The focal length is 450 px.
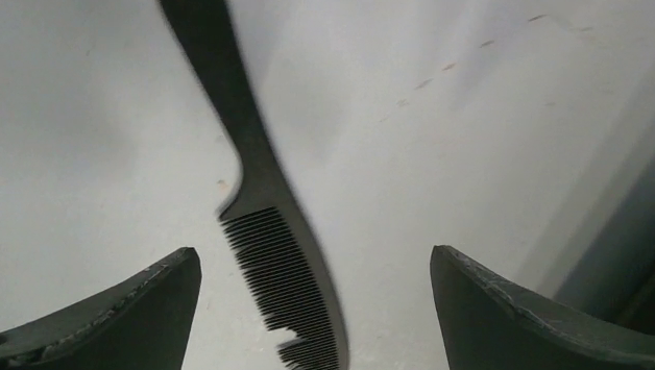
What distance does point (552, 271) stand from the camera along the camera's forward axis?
222mm

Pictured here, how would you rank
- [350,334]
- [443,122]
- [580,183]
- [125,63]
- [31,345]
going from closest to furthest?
[31,345]
[125,63]
[443,122]
[580,183]
[350,334]

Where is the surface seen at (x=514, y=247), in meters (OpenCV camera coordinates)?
(0.088, 0.030, 0.212)

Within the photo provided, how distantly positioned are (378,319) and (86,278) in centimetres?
13.5

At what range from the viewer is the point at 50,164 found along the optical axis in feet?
0.54

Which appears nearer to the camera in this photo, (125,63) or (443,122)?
(125,63)

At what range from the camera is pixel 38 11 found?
0.14 metres

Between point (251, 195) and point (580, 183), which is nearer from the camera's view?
point (251, 195)

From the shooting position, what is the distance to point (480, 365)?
104mm

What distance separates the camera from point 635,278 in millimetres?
192

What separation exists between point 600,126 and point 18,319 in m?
0.27

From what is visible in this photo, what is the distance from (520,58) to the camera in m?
0.17

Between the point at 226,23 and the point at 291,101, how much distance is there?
0.04 m

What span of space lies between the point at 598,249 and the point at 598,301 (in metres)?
0.04

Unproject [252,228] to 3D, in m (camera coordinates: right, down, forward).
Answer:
(-0.032, 0.019, 0.188)

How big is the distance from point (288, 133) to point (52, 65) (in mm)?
84

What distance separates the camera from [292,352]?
0.727 feet

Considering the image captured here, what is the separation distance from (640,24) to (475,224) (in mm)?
99

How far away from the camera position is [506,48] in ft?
0.56

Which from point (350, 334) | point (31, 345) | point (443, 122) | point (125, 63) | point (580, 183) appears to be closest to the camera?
point (31, 345)

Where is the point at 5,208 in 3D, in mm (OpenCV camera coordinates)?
(-125, 9, 169)

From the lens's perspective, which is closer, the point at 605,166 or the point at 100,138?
the point at 100,138

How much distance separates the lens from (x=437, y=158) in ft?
0.61
